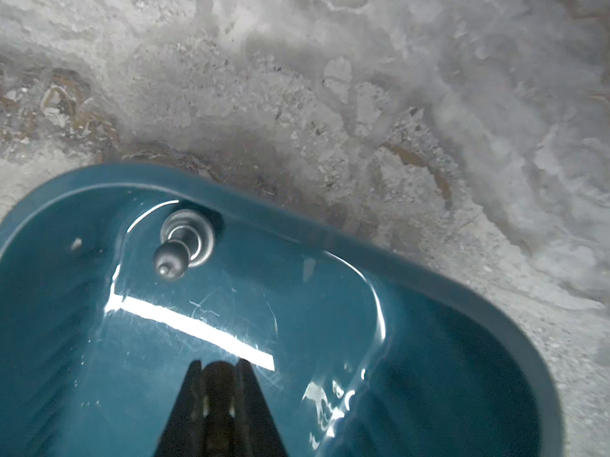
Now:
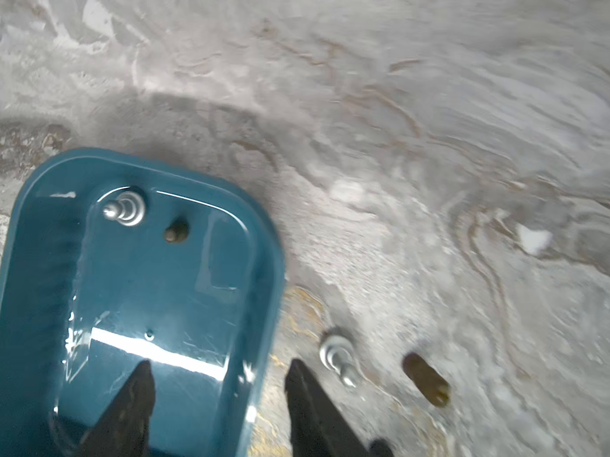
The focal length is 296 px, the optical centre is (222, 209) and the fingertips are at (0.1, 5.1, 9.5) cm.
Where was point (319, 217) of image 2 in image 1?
[504, 293]
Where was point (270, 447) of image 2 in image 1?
out of view
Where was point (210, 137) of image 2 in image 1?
[341, 131]
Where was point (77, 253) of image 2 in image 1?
[98, 294]
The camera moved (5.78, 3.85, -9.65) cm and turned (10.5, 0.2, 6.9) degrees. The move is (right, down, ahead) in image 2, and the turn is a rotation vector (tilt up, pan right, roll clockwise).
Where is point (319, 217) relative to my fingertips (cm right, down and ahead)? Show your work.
Match in image 1: (504, 293)
Lens distortion: small
Corrected for the turn = (504, 293) rotated by (-10.5, -0.2, -6.9) degrees = (531, 317)
Parallax in x = 531 - 319 = 212 px
Pixels from centre = 531 - 222 = 309 px
Depth = (focal length × move right - pixels from centre × move ahead) / parallax = (296 × 5.78 - 309 × (-9.65)) / 212 = (1710.88 - (-2981.85)) / 212 = 4692.73 / 212 = 22.1 cm
Right of the camera = (x - centre x) × depth / focal length = (319 - 222) × 22.1 / 296 = 7.2 cm
Down from the camera = (y - centre y) × depth / focal length = (217 - 209) × 22.1 / 296 = 0.6 cm
Offset = (right, down, depth) - fingertips = (7.2, 0.6, 22.1) - (0.1, 5.1, 9.5) = (7.1, -4.5, 12.6) cm
Between the fingers? no
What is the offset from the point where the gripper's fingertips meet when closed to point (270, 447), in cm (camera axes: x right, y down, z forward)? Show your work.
Match in image 1: out of view, so can't triangulate
Depth by eye ≈ 22.8 cm
Right of the camera ≈ 3.7 cm
Down from the camera ≈ 17.2 cm
Offset = (right, down, depth) - fingertips = (3.7, 17.2, 22.8) - (0.1, 5.1, 9.5) = (3.6, 12.1, 13.3) cm
Between the fingers? no
